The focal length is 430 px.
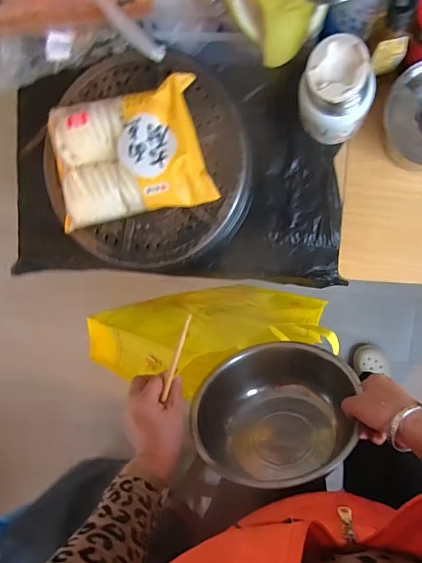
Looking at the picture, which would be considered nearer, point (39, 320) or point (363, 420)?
point (363, 420)

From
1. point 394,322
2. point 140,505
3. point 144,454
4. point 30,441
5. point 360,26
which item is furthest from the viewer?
point 30,441

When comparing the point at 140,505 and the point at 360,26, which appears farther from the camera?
the point at 360,26

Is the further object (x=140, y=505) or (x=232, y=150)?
(x=232, y=150)

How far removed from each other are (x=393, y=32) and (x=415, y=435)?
43.9cm

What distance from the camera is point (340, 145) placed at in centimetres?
61.2

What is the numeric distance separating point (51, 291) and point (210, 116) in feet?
3.274

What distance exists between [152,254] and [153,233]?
30mm

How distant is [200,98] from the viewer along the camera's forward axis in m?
0.595

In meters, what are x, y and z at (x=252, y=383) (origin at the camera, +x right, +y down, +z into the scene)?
(0.059, 0.144, 0.578)

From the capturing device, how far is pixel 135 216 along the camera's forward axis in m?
0.612

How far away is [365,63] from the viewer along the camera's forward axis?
481 mm

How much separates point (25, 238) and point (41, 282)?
2.457ft

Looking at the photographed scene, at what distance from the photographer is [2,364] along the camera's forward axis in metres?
1.363

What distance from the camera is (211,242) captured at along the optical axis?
60.7 centimetres

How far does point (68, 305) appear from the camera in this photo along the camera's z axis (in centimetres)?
144.8

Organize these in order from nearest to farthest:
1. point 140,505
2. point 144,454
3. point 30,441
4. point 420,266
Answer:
1. point 140,505
2. point 144,454
3. point 420,266
4. point 30,441

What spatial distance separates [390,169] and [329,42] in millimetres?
199

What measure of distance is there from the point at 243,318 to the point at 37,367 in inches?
38.26

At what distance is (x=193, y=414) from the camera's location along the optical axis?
533mm

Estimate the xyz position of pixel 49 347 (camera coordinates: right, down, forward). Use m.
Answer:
(-0.524, 0.222, 1.428)

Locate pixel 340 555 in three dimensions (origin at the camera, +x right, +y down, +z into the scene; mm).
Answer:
(79, 167, 238)

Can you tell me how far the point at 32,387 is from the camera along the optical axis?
4.617ft
